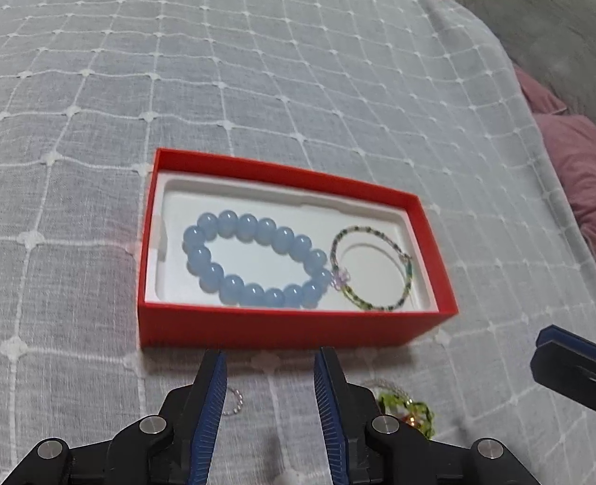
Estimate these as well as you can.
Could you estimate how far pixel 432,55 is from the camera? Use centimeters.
~63.0 cm
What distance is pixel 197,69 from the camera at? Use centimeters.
~34.4 cm
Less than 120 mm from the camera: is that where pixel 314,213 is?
no
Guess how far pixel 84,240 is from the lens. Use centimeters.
~18.4 cm
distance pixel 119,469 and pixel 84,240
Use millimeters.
~166 mm
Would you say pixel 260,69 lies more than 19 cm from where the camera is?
yes
